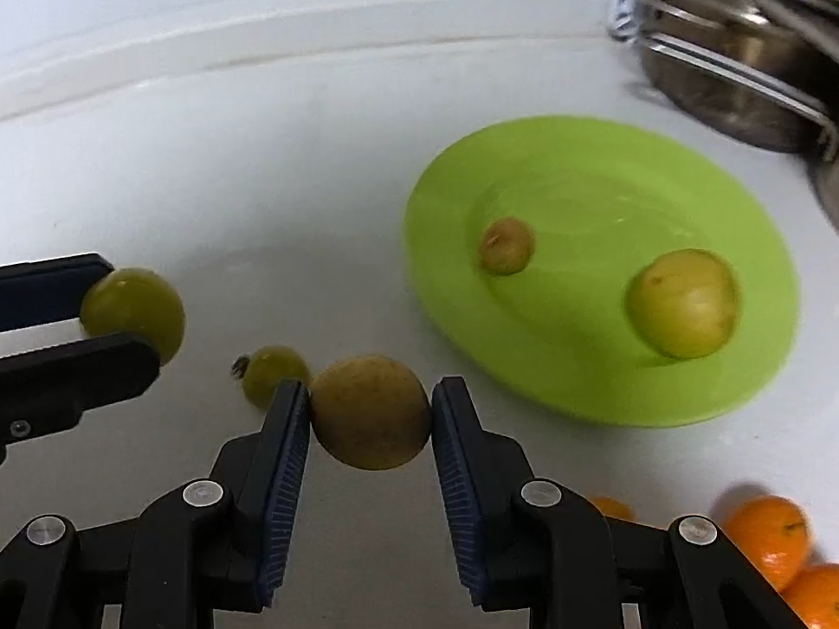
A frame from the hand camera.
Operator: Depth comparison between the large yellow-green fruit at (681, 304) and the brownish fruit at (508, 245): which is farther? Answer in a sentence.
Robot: The brownish fruit lies farther out.
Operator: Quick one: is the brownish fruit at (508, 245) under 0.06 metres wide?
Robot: Yep
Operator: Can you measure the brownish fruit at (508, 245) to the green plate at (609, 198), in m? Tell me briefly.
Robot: Straight line: 0.096 metres.
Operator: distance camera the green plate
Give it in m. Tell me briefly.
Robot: Around 0.295 metres.
